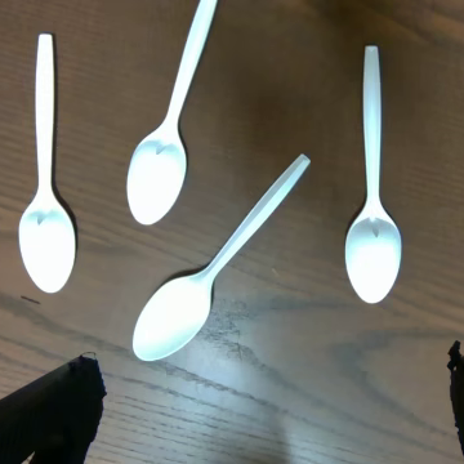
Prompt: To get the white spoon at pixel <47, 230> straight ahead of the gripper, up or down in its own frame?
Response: Move the gripper down.

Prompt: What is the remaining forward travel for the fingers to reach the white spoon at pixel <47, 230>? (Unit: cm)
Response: Around 17.7 cm to go.

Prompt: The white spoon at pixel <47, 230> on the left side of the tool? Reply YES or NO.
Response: YES

